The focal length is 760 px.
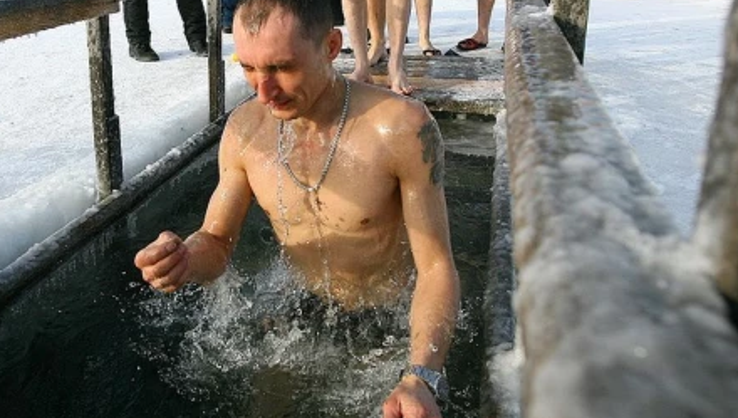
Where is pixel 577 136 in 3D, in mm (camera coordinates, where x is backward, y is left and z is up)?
(-731, -199, 69)

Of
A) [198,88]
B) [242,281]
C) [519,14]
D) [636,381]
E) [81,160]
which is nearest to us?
[636,381]

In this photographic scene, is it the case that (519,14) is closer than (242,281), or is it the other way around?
(519,14)

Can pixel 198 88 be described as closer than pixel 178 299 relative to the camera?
No

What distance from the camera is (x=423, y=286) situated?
2.10m

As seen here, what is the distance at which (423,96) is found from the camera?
5071mm

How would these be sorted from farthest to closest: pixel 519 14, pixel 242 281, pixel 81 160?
pixel 81 160 > pixel 242 281 > pixel 519 14

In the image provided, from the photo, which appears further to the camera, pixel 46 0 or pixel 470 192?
pixel 470 192

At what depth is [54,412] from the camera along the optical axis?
7.85 ft

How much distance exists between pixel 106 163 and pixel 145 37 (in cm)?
317

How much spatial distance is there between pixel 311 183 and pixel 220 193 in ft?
1.10

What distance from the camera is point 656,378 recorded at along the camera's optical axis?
38 centimetres

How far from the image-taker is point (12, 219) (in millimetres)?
3153

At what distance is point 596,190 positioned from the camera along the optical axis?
586 mm

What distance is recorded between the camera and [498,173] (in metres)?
3.63

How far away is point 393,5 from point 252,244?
73.7 inches

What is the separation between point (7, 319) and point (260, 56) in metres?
1.48

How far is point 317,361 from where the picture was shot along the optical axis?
272cm

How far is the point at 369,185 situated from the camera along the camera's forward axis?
231 cm

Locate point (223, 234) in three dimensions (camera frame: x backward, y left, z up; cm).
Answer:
(-248, 48, -8)

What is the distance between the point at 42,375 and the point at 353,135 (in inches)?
53.2

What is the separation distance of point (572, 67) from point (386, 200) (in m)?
1.16

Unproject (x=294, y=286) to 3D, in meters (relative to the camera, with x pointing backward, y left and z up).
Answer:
(-2.82, 0.28, -0.29)
